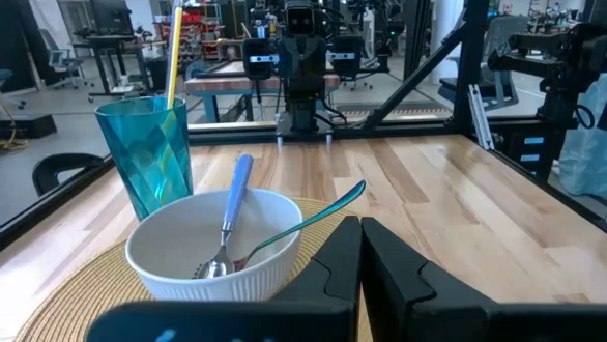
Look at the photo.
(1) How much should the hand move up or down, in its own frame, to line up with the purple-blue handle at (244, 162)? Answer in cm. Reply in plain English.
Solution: Move 5.7 cm down.
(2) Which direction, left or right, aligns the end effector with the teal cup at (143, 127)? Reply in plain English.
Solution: From what I can see, left.
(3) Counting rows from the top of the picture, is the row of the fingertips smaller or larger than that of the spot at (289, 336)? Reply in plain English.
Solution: The row number is smaller for the fingertips.
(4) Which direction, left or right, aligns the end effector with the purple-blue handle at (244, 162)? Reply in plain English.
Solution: From what I can see, left.
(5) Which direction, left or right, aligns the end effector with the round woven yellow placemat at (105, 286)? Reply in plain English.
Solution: From what I can see, left.
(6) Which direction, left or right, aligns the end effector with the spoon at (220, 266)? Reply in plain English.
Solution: From what I can see, left.
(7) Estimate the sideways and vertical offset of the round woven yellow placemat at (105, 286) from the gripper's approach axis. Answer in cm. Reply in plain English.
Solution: Move 24.1 cm left and 16.1 cm down.
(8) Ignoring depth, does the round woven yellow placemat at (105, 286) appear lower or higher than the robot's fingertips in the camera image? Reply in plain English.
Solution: In the camera image, the round woven yellow placemat at (105, 286) appears lower than the robot's fingertips.
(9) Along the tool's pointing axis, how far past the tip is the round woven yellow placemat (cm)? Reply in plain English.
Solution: That'd be 17.9 cm.
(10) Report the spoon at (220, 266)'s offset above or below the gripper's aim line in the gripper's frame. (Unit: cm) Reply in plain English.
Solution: Moving 13.7 cm down aligns it.
